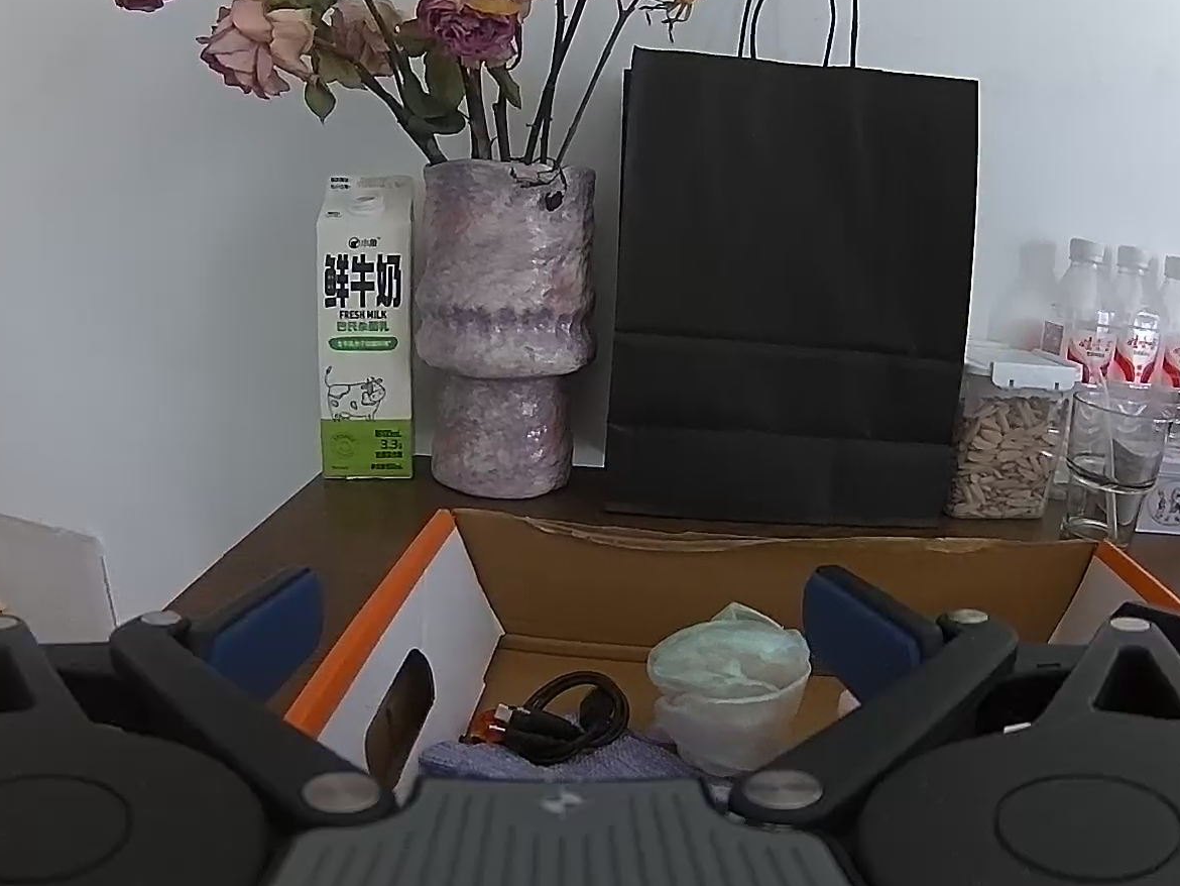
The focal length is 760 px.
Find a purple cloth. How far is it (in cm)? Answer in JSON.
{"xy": [621, 763], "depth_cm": 25.6}
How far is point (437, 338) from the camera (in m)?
0.528
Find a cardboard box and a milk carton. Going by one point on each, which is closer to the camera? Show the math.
Cardboard box: at (774, 570), depth ≈ 32.7 cm
Milk carton: at (367, 326), depth ≈ 54.8 cm
Comparison: 32.7 < 54.8
Closer to the camera: cardboard box
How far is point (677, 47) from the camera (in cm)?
56.3
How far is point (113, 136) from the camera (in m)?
0.634
